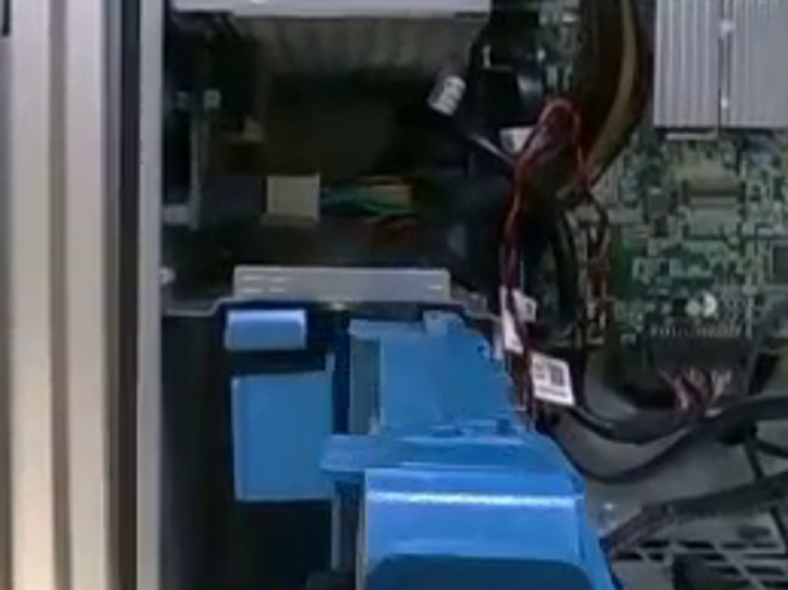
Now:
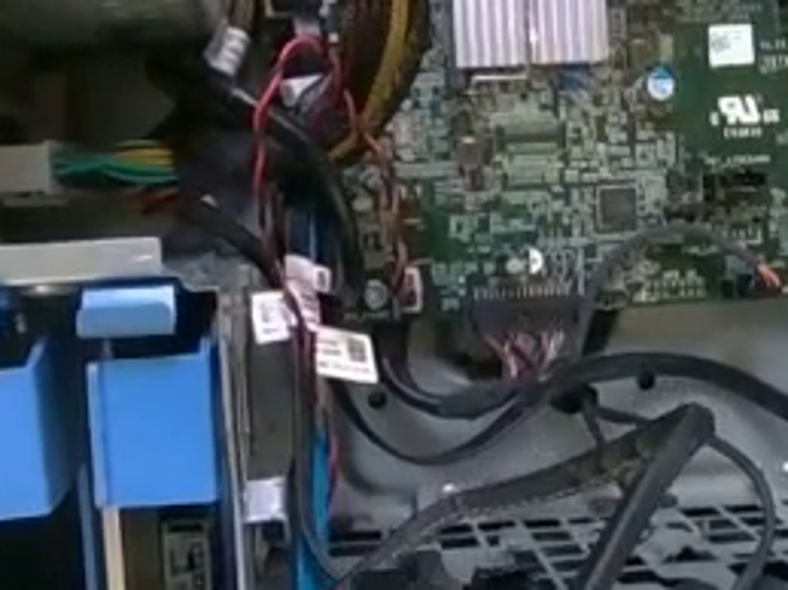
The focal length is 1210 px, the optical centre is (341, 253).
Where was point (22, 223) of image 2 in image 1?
[289, 244]
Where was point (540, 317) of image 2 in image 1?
[710, 357]
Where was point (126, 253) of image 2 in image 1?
[418, 282]
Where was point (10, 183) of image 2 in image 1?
[289, 209]
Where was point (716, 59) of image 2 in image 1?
out of view
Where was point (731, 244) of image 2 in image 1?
out of view
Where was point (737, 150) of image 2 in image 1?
out of view
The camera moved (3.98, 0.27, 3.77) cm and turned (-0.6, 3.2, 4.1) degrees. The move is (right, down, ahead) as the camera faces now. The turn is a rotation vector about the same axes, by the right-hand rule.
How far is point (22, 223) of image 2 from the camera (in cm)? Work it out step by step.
In image 1: (289, 244)
Lens distortion: small
With the camera's turn undone = (289, 244) rotated by (0.6, -3.2, -4.1) degrees = (220, 237)
Disparity in x = 220 − 22 = 198 px
Pixels from centre = 220 − 341 = -121 px
Depth = (focal length × move right − pixels from centre × move ahead) ÷ disparity = (1210 × 3.98 − (-121) × 3.77) ÷ 198 = (4815.8 − (-456.17)) ÷ 198 = 5271.97 ÷ 198 = 26.6 cm
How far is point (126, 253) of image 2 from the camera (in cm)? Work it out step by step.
In image 1: (418, 282)
Lens distortion: small
With the camera's turn undone = (418, 282) rotated by (0.6, -3.2, -4.1) degrees = (352, 266)
Disparity in x = 352 − 126 = 226 px
Pixels from centre = 352 − 341 = 11 px
Depth = (focal length × move right − pixels from centre × move ahead) ÷ disparity = (1210 × 3.98 − 11 × 3.77) ÷ 226 = (4815.8 − 41.47) ÷ 226 = 4774.33 ÷ 226 = 21.1 cm
